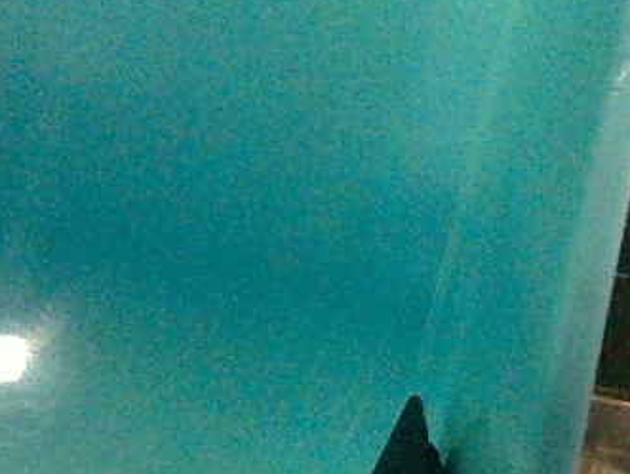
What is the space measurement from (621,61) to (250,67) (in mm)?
107

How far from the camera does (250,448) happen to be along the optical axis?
6.08 inches

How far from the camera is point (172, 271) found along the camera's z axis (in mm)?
162

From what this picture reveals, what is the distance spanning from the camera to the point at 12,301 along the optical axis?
0.166 m

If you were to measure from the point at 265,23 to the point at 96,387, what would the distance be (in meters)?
0.085

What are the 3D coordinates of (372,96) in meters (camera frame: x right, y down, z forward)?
(0.012, -0.030, 0.161)

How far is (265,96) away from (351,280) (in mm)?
43

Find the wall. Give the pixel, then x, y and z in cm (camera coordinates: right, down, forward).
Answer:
(551,349), at (2.2, 1.1, 7.0)

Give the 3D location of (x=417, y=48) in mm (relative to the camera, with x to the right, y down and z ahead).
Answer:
(22, -40, 161)

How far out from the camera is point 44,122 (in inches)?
6.70

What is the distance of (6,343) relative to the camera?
0.165m

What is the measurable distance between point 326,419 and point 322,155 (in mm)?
55

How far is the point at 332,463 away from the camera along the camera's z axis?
15.2 cm

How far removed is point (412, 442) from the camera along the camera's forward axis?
0.276 ft

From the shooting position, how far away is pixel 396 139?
6.27 inches
